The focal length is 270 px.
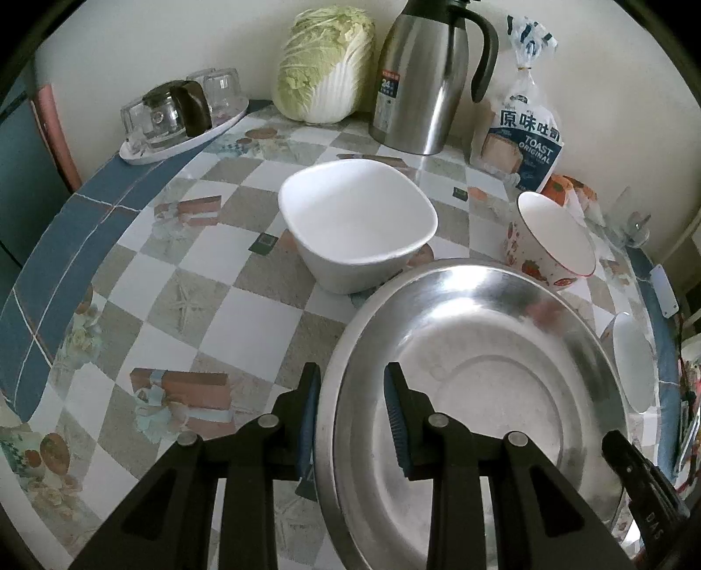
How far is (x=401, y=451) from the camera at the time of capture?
7.5 centimetres

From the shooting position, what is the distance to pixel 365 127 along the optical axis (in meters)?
0.38

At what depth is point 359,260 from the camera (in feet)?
0.52

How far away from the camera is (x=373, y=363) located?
0.454 feet

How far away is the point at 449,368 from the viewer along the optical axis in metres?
0.15

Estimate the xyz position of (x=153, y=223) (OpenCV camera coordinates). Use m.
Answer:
(-0.226, -0.089, 0.239)

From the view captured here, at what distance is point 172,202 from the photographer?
0.841 feet

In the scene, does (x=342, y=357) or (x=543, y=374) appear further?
(x=543, y=374)

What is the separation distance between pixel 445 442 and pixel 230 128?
1.599 feet

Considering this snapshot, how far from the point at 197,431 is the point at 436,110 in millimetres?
446

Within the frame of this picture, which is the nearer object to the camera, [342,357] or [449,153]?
[342,357]

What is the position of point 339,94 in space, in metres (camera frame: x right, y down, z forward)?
(-0.014, -0.295, 0.300)

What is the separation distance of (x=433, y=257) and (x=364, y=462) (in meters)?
0.19

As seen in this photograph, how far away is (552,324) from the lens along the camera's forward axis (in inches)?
6.48

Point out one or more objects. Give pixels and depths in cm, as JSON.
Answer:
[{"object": "big steel basin", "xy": [482, 372], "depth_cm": 15.2}, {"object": "white square bowl", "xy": [357, 223], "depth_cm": 25.4}, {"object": "tabletop", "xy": [184, 315], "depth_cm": 19.3}]

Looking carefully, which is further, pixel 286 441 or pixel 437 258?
pixel 437 258

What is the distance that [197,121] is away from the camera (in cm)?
30.0
